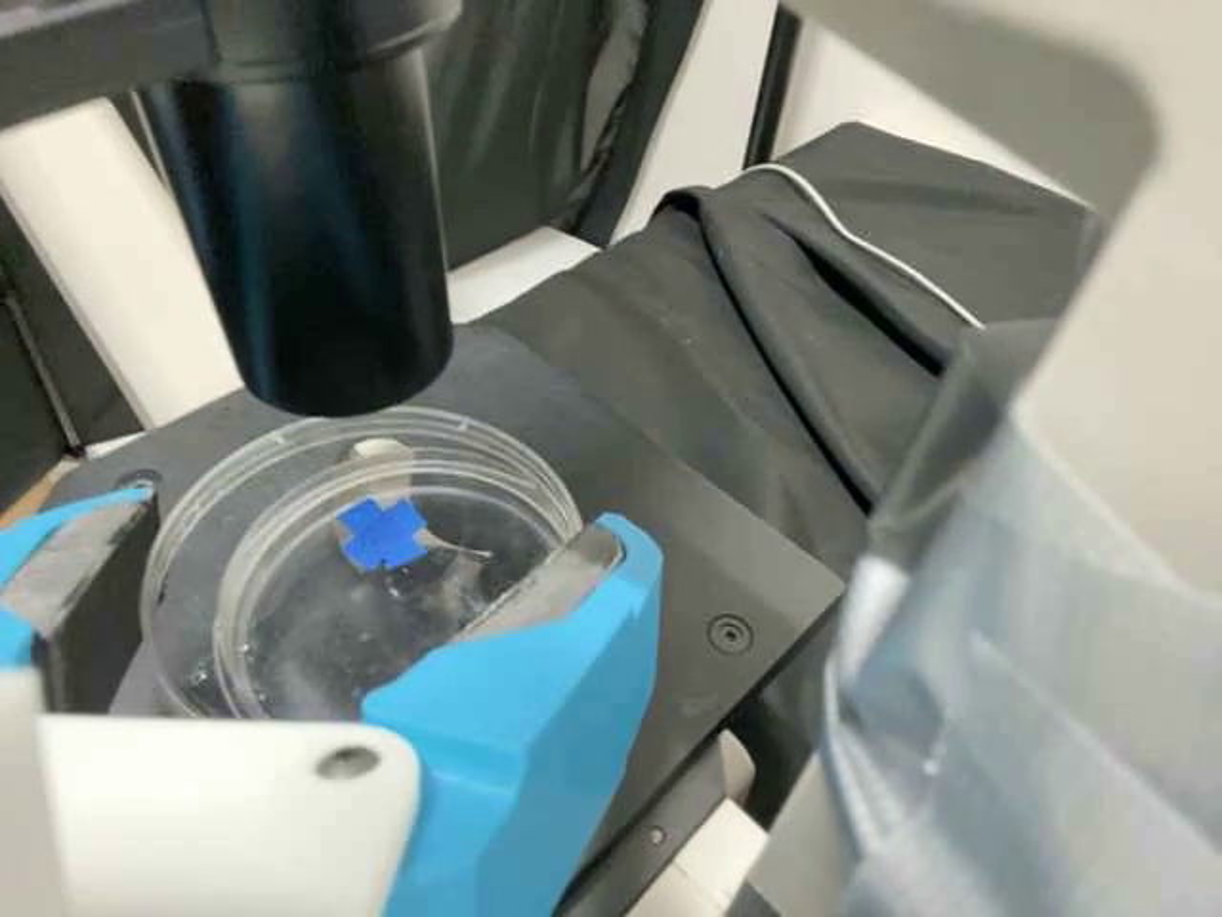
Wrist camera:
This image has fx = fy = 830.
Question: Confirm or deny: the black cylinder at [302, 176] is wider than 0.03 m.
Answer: Yes.

